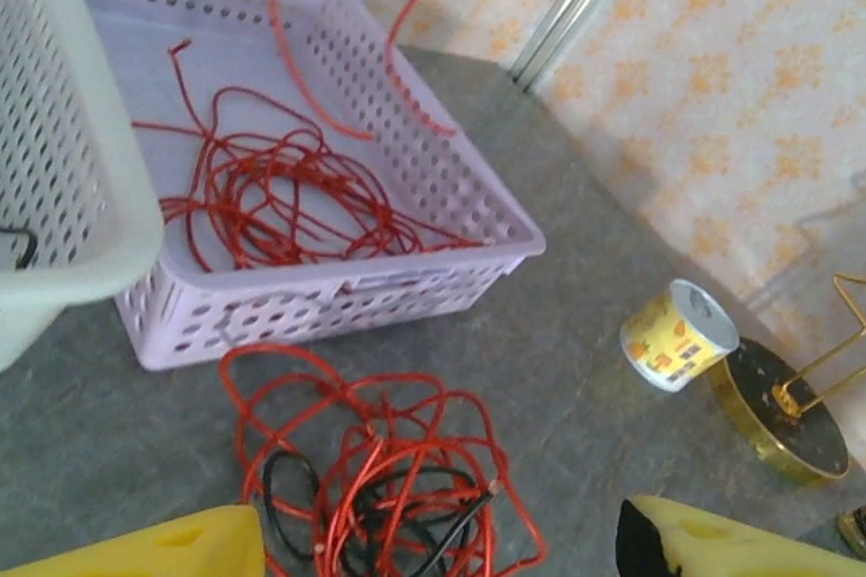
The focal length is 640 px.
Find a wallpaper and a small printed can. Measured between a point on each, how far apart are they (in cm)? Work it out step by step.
Wallpaper: pixel (756, 89), depth ≈ 69.3 cm
Small printed can: pixel (677, 336), depth ≈ 50.9 cm
Difference across the image ≈ 30.5 cm
Depth difference = 69.3 - 50.9 = 18.4 cm
Total distance = √(difference across the image² + depth difference²) = √(30.5² + 18.4²) = 35.6 cm
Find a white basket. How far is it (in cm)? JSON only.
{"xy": [186, 312], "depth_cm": 27.3}
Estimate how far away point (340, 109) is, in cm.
54.1
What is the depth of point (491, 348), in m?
0.455
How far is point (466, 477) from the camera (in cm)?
33.7
